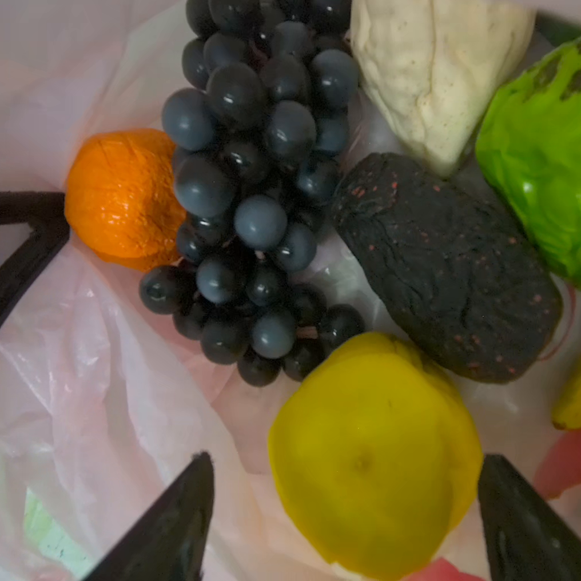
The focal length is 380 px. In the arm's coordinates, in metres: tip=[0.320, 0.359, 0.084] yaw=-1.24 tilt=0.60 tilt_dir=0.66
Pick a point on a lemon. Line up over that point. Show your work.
Lemon: pixel (375, 441)
Spot straight below the gripper: (344, 473)
Gap right in the image ≈ 0.008 m
Gap up in the image ≈ 0.007 m
Image right, in the arm's axes = (cos(yaw), sin(yaw)) = (cos(-1.24), sin(-1.24)) = (0.325, -0.946)
Image up, in the arm's axes = (-sin(yaw), cos(yaw)) = (0.946, 0.325)
Move = gap right · image right + gap up · image up = 0.008 · (0.325, -0.946) + 0.007 · (0.946, 0.325) = (0.009, -0.005) m
New position = tip + move = (0.320, 0.359) + (0.009, -0.005) = (0.329, 0.354) m
Length of the move = √(0.009² + (-0.005)²) = 0.010 m
Lined up already (within 0.02 m)? 0.010 < 0.02, so yes
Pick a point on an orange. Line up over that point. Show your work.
Orange: pixel (123, 213)
Spot straight below the gripper: (344, 473)
Gap right in the image ≈ -0.088 m
Gap up in the image ≈ 0.071 m
Image right, in the arm's axes = (cos(yaw), sin(yaw)) = (cos(-1.24), sin(-1.24)) = (0.325, -0.946)
Image up, in the arm's axes = (-sin(yaw), cos(yaw)) = (0.946, 0.325)
Move = gap right · image right + gap up · image up = -0.088 · (0.325, -0.946) + 0.071 · (0.946, 0.325) = (0.039, 0.106) m
New position = tip + move = (0.320, 0.359) + (0.039, 0.106) = (0.359, 0.465) m
Length of the move = √(0.039² + 0.106²) = 0.113 m
Lined up already (within 0.02 m)? 0.113 ≥ 0.02, so no
